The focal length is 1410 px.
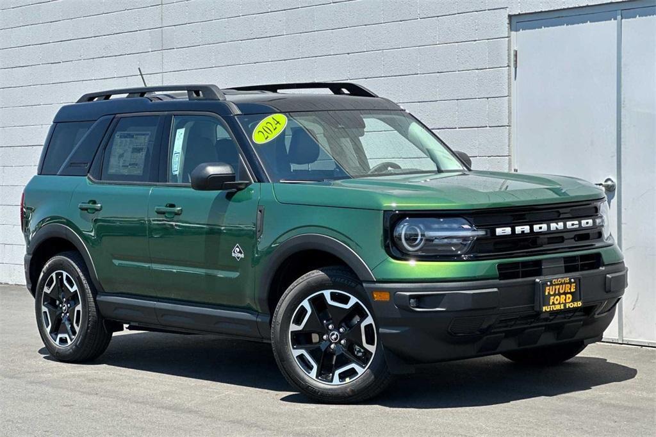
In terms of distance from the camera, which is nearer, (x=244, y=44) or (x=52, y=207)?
(x=52, y=207)

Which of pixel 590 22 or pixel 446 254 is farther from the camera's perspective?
pixel 590 22

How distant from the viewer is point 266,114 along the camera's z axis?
9.30m

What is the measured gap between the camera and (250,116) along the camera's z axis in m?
9.29

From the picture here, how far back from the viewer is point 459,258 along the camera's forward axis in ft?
25.2

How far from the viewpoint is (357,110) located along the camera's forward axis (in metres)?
9.86

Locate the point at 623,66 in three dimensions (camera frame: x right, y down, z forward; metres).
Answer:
(2.31, -1.19, 11.01)

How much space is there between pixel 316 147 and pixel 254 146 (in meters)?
0.40

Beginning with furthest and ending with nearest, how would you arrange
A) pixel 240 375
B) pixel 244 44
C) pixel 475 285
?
pixel 244 44 → pixel 240 375 → pixel 475 285

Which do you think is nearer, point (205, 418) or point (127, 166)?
point (205, 418)

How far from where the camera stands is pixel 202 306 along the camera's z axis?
30.2 ft

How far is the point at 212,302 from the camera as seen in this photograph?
29.9 ft

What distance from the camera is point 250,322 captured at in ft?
28.9

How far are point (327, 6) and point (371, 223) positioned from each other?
6.21 meters

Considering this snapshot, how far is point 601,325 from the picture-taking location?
8603mm

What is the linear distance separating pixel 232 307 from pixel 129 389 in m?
0.86

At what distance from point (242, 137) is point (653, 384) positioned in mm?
3062

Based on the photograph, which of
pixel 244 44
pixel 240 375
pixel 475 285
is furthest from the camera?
pixel 244 44

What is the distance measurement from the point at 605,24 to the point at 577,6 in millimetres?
289

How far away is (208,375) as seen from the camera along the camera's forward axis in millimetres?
9737

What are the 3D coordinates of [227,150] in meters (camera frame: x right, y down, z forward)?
(-0.66, -0.44, 9.26)

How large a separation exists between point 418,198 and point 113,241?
3.00 metres

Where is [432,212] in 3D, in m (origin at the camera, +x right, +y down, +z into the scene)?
(0.57, -0.03, 7.74)
